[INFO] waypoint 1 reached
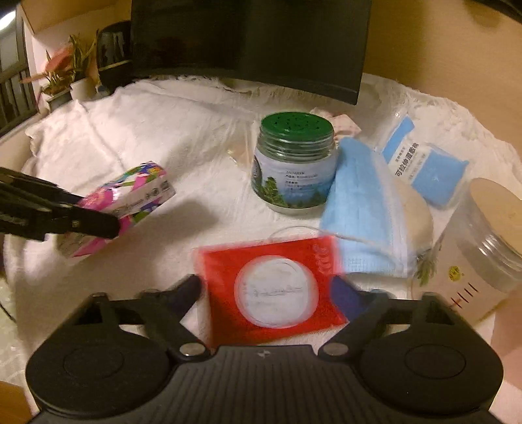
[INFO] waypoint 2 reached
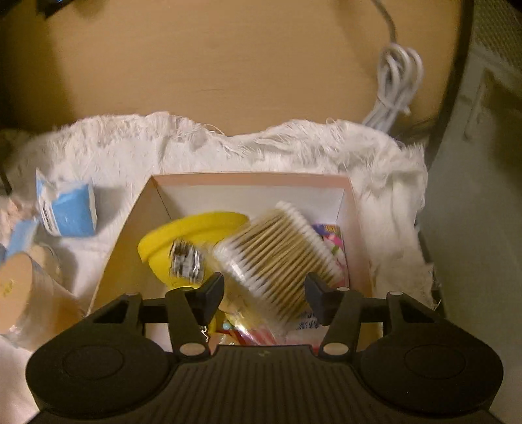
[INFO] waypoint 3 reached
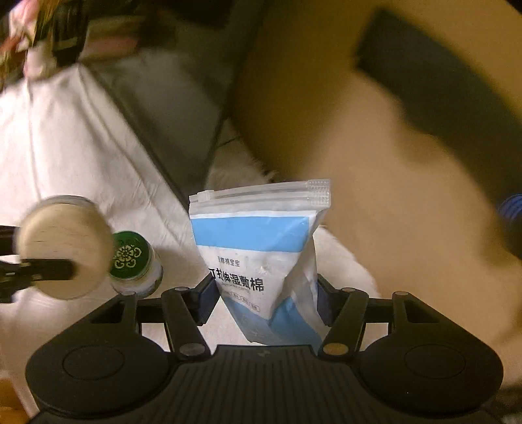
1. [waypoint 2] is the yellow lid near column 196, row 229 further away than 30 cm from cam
No
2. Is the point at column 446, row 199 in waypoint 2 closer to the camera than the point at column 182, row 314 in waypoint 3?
No
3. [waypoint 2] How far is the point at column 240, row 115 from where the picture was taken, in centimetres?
27.8
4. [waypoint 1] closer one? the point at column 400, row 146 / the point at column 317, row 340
point at column 317, row 340
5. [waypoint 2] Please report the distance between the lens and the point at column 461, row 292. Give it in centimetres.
15.8
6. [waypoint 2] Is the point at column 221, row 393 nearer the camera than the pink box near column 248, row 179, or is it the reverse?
point at column 221, row 393
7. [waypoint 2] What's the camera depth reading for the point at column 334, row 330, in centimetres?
6.6
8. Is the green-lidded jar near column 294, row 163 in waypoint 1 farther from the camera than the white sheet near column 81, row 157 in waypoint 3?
No
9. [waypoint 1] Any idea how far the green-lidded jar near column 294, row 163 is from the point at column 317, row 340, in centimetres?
13.3
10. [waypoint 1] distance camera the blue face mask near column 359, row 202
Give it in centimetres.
17.9
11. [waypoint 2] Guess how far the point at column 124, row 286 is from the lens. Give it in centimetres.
17.6
